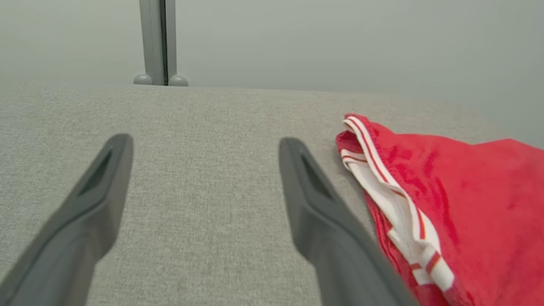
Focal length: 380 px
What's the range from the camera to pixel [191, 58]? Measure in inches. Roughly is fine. Approximately 27in
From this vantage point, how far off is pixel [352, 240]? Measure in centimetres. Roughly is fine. Approximately 8cm
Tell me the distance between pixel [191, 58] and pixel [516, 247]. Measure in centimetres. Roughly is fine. Approximately 59cm
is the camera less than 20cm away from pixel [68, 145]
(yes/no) No
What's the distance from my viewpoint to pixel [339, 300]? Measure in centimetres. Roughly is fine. Approximately 7cm
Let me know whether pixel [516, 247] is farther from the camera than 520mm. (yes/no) No
